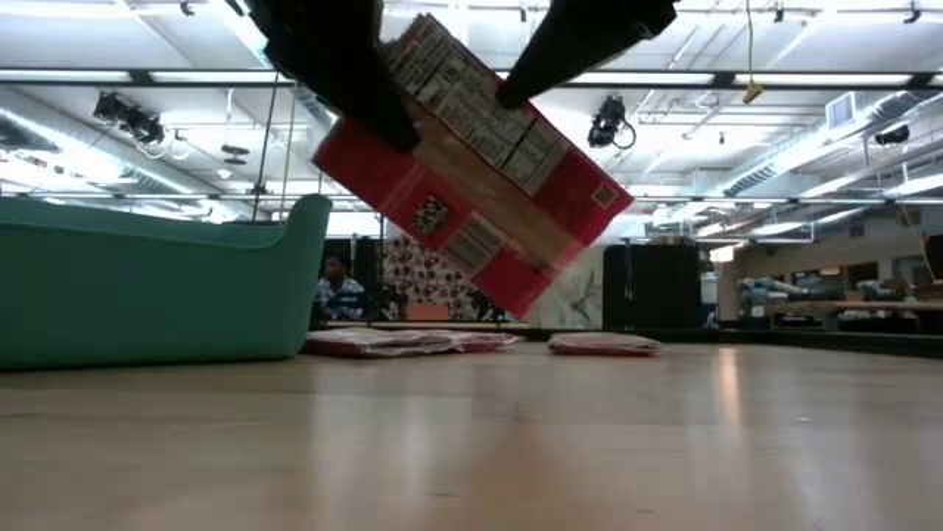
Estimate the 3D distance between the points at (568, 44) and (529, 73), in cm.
2.4
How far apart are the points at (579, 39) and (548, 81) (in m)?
0.025
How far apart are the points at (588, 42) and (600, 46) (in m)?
0.007
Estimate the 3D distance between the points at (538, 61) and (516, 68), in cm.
1.2
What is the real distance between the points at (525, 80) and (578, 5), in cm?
4.4
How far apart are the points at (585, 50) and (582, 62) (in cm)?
0.6
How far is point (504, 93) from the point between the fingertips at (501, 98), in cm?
0.6
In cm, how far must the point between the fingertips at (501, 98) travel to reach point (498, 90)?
0.7
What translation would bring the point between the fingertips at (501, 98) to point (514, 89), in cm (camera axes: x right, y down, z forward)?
0.7, -0.2, -0.9
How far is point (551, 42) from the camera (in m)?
0.252
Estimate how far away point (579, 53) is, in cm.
24.9
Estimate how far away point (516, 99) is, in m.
0.269
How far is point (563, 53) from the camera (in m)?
0.253
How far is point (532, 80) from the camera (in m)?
0.262
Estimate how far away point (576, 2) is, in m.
0.245
